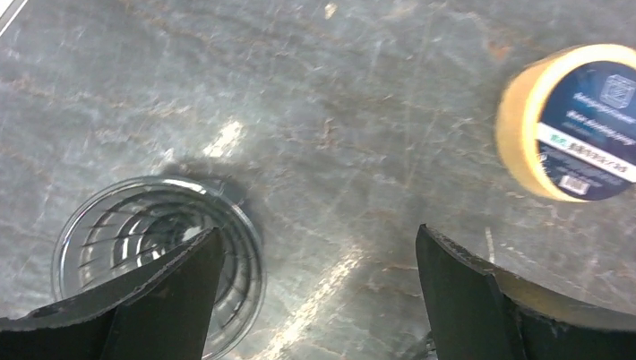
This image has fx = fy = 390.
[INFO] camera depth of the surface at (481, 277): 92 millimeters
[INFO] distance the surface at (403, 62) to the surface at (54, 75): 236 millimeters
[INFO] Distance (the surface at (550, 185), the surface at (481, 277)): 207 millimeters
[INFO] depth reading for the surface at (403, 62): 278 millimeters
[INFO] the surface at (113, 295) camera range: 83 millimeters
